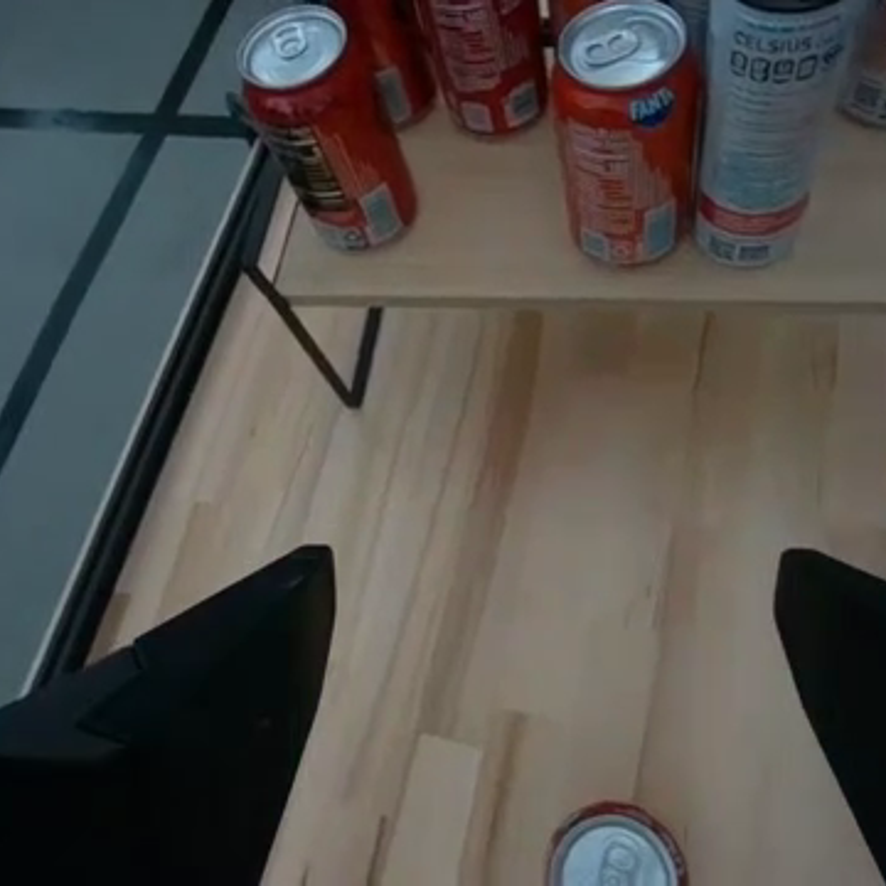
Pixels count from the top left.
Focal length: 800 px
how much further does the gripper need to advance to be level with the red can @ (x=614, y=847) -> The axial distance from the jaws to the red can @ (x=614, y=847) is 6.6 in.
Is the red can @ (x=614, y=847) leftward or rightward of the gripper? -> Measured against the claw, the red can @ (x=614, y=847) lies right.
